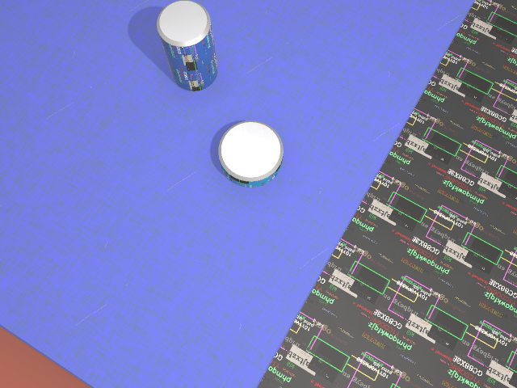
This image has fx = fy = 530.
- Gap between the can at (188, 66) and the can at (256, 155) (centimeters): 8.0
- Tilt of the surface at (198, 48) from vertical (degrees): 0
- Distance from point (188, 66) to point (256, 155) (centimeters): 14.4
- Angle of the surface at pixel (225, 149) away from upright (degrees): 89
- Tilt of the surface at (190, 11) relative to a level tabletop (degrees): 0
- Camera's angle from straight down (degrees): 17
